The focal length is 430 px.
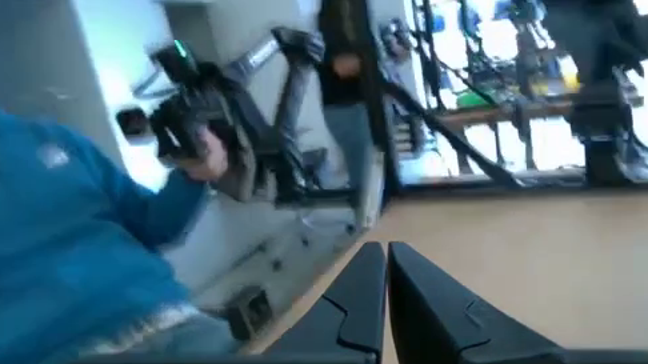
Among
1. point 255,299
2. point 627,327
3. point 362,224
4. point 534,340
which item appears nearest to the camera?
point 534,340

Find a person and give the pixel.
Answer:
(50, 222)

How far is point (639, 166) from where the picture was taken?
64.1cm

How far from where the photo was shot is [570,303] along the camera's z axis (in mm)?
400

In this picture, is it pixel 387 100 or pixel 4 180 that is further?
pixel 387 100

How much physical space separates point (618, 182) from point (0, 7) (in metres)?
3.219

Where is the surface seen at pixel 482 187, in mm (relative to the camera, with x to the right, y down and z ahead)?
(306, 10, 821)

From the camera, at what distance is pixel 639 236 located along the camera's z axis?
0.489 m

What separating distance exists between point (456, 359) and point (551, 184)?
0.774 metres

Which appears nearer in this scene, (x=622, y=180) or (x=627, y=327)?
(x=627, y=327)

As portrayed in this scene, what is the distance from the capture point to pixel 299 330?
6.4cm

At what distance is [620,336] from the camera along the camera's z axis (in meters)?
0.341

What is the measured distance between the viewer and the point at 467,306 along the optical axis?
0.071 meters

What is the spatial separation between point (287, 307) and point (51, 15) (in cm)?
305.9

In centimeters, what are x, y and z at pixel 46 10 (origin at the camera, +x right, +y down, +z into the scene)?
(-170.8, -105.9, 281.9)

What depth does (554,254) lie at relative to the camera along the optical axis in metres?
0.500

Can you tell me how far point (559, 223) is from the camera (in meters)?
0.580

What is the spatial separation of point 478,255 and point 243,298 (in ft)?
0.975
